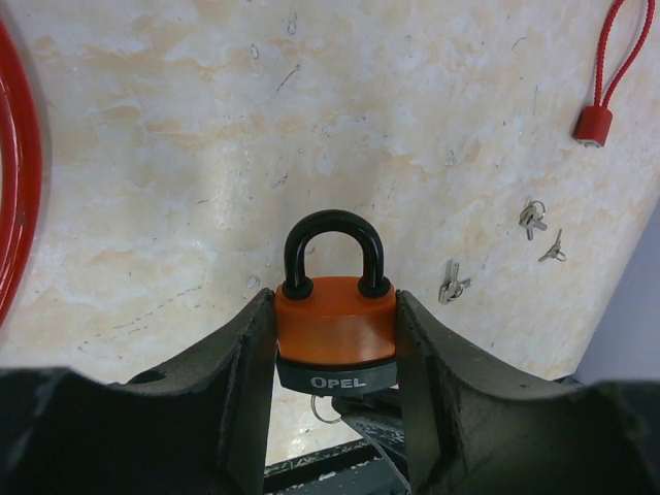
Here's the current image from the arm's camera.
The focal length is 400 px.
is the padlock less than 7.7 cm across yep
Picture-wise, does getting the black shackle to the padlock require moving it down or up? down
